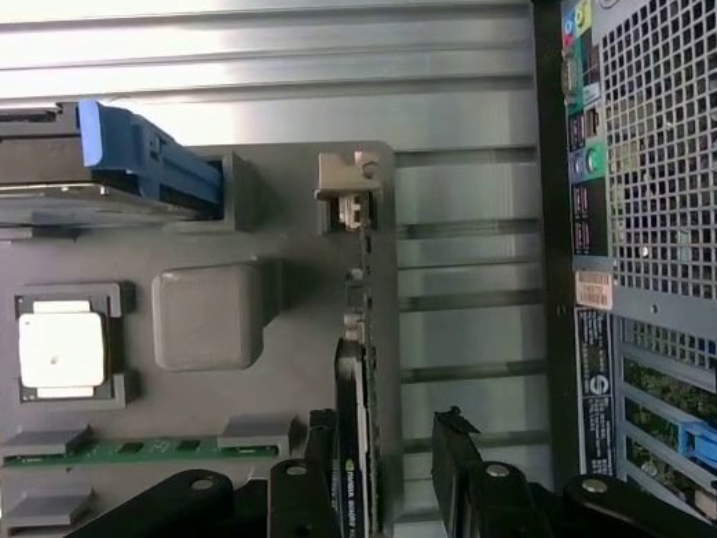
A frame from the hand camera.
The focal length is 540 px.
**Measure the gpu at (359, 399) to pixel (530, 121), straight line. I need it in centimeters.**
About 18.1 cm.

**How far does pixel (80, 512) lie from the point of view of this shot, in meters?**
About 0.285 m.

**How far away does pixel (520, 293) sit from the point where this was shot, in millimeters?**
About 300 mm.

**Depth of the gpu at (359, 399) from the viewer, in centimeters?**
About 21.9 cm.

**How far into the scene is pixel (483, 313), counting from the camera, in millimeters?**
About 301 mm.

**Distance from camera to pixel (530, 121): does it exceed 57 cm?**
No.

